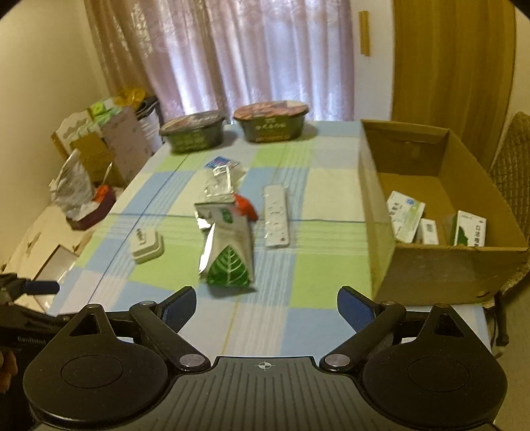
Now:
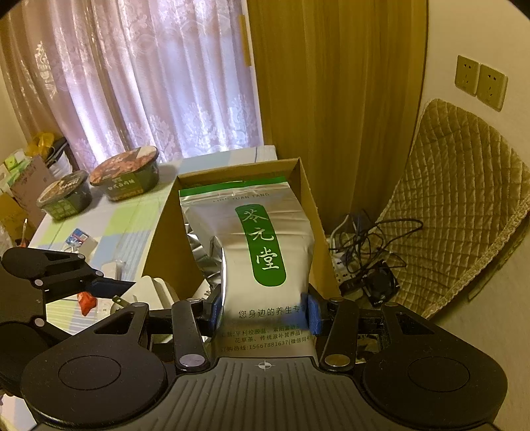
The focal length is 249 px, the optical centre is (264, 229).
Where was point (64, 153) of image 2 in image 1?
[154, 110]
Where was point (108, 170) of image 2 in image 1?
[256, 111]
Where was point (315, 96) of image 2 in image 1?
[435, 91]
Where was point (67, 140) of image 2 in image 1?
[158, 98]
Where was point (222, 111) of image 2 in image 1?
[322, 96]
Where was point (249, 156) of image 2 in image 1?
hidden
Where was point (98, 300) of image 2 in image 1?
[266, 215]
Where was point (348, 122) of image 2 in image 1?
[455, 118]
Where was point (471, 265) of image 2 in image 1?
out of view
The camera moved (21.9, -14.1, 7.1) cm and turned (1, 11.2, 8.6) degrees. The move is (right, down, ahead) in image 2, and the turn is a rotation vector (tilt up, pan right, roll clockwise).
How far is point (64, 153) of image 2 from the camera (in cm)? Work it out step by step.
In image 1: (154, 110)
Lens distortion: too large to triangulate
Estimated depth ≈ 121.6 cm
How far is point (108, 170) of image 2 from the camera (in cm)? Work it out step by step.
In image 1: (256, 111)
Lens distortion: too large to triangulate
Estimated depth ≈ 54.1 cm
